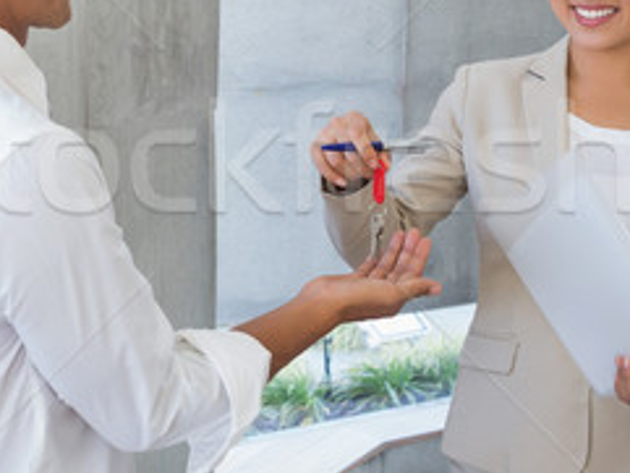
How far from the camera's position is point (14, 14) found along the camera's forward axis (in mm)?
990

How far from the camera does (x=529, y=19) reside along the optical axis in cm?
500

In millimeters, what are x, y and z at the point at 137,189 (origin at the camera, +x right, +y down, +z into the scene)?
(-404, -107, 2525)

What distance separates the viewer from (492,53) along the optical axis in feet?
16.3

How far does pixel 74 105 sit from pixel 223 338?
1.36 meters

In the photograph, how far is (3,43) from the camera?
0.96 meters

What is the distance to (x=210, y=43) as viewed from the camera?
265 cm

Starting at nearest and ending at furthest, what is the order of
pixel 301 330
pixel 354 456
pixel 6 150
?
1. pixel 6 150
2. pixel 301 330
3. pixel 354 456

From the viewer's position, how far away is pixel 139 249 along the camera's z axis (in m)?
2.54

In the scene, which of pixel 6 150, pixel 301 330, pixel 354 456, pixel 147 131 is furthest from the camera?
pixel 354 456

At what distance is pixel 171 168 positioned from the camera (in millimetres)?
2605

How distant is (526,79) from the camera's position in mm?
1596

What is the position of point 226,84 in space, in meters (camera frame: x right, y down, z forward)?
(-0.34, -0.59, 4.29)

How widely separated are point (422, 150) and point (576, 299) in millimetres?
379

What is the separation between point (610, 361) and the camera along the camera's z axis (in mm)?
1397

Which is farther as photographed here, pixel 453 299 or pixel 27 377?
pixel 453 299

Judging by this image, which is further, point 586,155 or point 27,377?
point 586,155

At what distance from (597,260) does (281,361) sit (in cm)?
37

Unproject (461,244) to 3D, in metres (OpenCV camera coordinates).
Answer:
(0.65, 0.03, 5.03)

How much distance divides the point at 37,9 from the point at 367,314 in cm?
47

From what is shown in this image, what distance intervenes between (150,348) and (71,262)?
0.35ft

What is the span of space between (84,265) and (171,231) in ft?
5.80

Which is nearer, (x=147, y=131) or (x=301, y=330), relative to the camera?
(x=301, y=330)
